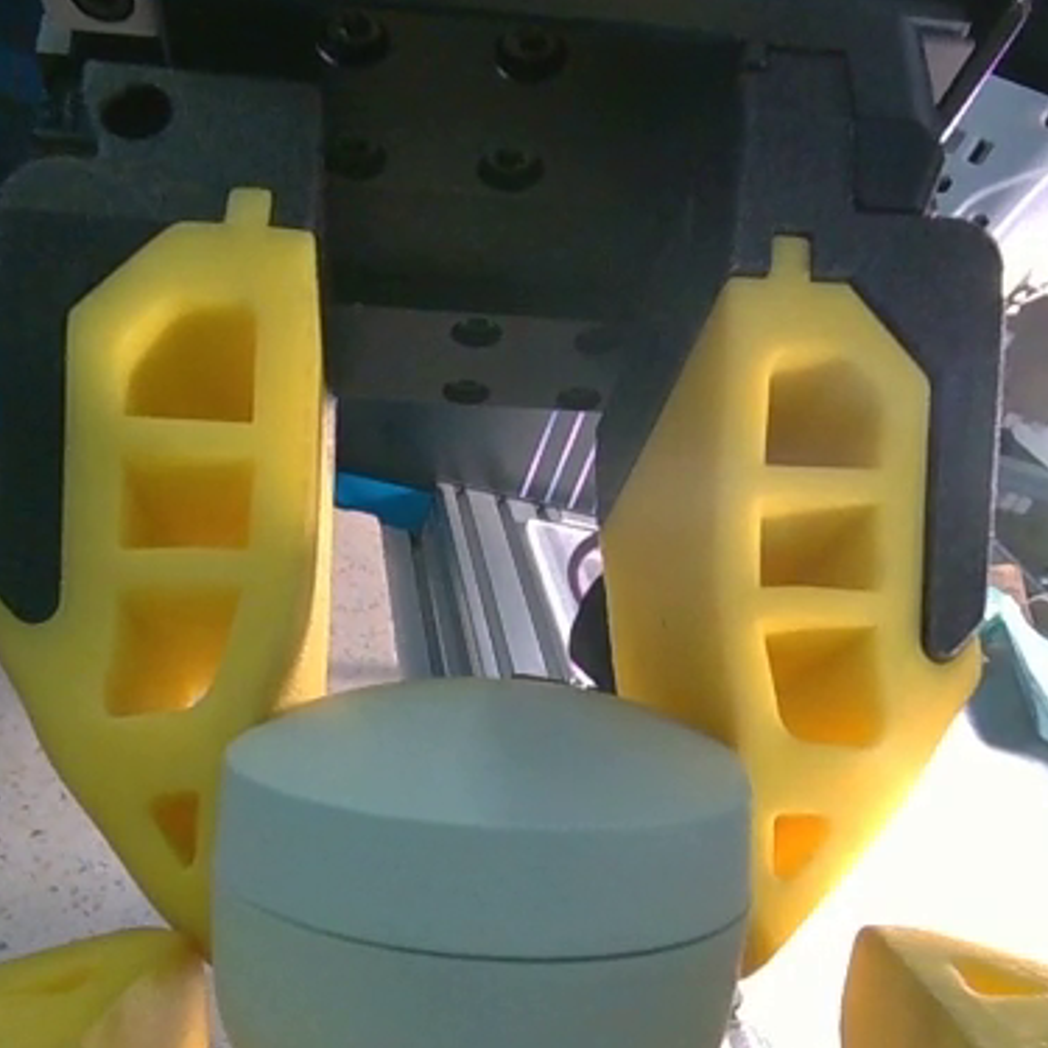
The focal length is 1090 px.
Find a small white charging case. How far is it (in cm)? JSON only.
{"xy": [479, 920], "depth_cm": 6.7}
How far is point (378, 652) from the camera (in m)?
0.564
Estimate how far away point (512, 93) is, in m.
0.102
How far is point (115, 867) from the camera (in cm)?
39.8
